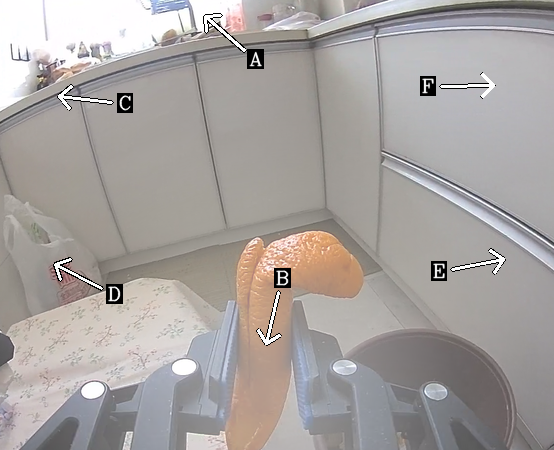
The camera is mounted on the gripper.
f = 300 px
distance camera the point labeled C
about 73.5 cm
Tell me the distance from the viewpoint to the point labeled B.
about 9.8 cm
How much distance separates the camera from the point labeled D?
about 78.2 cm
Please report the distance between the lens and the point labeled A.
about 111.7 cm
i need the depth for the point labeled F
about 33.9 cm
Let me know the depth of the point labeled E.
about 40.3 cm
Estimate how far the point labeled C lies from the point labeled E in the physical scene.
about 125.4 cm
